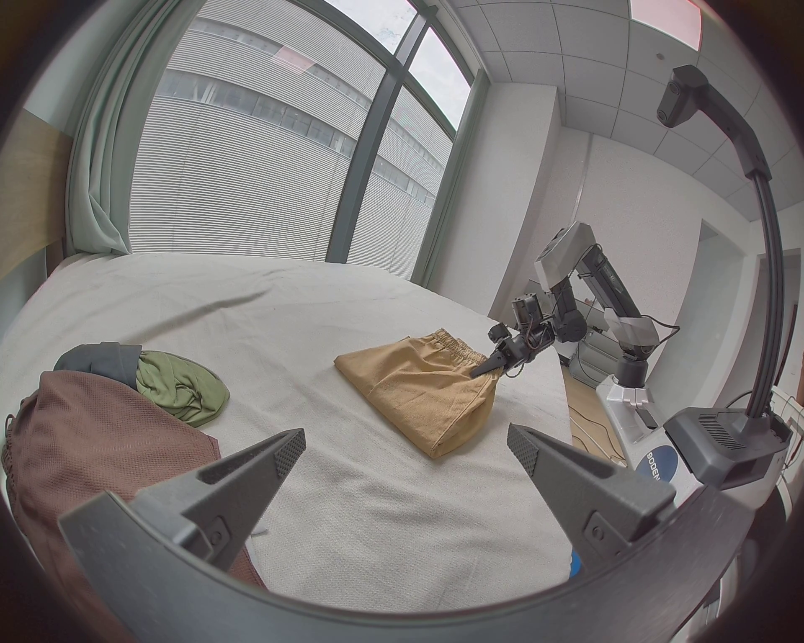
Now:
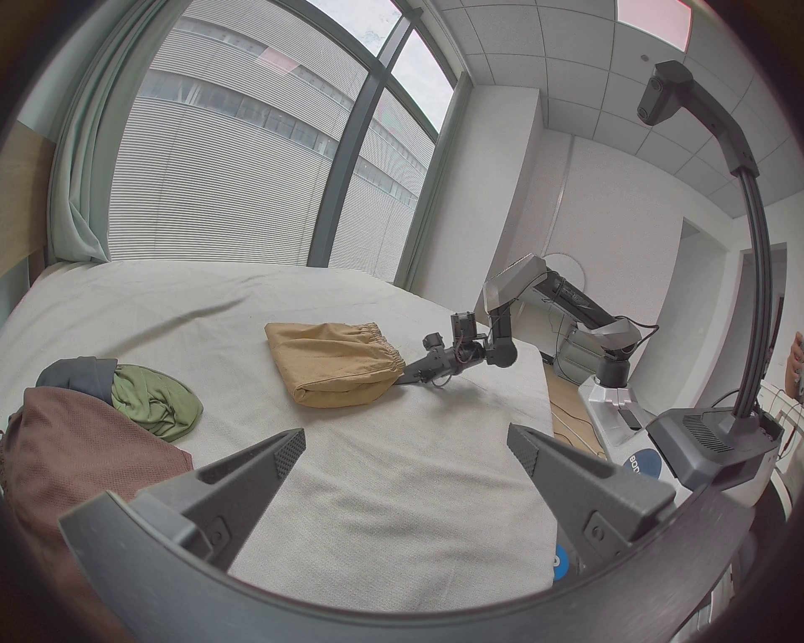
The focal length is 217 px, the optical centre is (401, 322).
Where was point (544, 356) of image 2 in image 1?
[561, 357]
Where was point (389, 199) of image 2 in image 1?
[405, 197]
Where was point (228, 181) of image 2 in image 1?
[249, 177]
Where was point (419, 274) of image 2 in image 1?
[436, 272]
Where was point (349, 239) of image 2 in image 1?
[367, 235]
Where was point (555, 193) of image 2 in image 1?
[573, 192]
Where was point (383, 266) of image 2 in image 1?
[400, 263]
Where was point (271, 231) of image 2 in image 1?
[291, 226]
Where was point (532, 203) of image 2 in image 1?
[550, 202]
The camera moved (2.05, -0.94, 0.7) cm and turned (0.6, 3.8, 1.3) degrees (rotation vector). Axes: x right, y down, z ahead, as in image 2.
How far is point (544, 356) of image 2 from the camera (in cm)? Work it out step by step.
Match in image 1: (561, 357)
Lens distortion: too large to triangulate
Estimated depth ≈ 242.3 cm
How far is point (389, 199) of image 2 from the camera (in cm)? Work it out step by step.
Match in image 1: (405, 197)
Lens distortion: too large to triangulate
Estimated depth ≈ 178.5 cm
